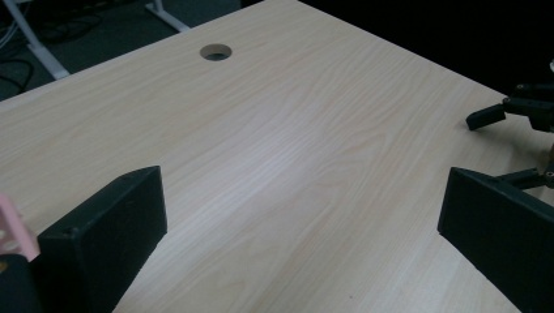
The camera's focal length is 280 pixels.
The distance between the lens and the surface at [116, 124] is 33.6 centimetres.
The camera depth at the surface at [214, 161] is 31.1 centimetres.
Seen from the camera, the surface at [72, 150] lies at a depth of 30.9 centimetres.
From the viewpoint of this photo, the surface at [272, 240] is 25.9 centimetres away.
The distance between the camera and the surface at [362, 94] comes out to 40.2 centimetres.
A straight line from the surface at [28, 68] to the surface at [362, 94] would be 184.3 centimetres long.
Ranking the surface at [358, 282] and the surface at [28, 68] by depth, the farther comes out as the surface at [28, 68].
